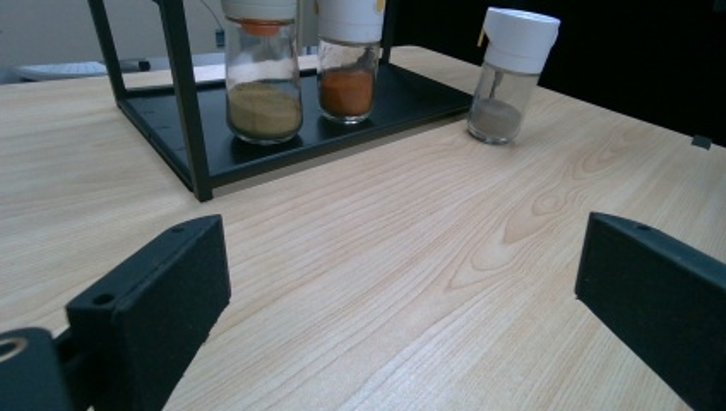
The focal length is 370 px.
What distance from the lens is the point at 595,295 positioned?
3.57 inches

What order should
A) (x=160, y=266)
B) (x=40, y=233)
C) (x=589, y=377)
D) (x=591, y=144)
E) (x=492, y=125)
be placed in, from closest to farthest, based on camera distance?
(x=160, y=266)
(x=589, y=377)
(x=40, y=233)
(x=492, y=125)
(x=591, y=144)

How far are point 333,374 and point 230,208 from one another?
14.4 cm

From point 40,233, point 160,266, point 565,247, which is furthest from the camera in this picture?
point 565,247

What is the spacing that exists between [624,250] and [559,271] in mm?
186

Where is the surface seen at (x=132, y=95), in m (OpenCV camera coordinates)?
(-0.237, -0.114, 0.379)

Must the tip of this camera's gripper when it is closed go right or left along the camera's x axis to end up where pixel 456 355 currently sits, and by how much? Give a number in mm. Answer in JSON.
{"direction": "right", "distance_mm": 37}

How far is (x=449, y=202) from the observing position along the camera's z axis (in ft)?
0.995

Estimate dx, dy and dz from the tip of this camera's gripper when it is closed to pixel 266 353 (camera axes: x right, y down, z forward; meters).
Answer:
(-0.055, 0.061, 0.059)

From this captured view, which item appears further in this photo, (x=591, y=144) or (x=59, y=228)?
(x=591, y=144)

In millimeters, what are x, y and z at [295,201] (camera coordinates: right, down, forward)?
(-50, -4, 278)

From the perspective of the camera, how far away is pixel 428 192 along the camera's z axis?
31.3 cm

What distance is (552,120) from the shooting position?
51.5 cm

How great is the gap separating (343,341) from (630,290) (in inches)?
5.24

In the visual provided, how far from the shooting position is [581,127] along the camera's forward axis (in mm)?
508

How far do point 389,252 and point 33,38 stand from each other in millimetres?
1549

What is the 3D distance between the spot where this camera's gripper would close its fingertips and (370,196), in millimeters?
184

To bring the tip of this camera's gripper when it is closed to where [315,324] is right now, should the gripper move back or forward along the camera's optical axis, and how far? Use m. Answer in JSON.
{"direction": "forward", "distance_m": 0.076}

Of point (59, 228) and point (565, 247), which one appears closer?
point (59, 228)

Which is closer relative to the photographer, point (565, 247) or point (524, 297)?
point (524, 297)

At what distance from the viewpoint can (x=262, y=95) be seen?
29.1 cm

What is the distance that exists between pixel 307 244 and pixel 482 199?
0.158 meters

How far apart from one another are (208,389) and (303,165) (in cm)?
20.4

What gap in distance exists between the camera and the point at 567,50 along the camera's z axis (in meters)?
0.752

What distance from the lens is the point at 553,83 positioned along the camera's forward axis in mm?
789

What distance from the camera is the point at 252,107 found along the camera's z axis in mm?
295

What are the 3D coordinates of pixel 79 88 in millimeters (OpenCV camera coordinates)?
(-311, -130, 405)
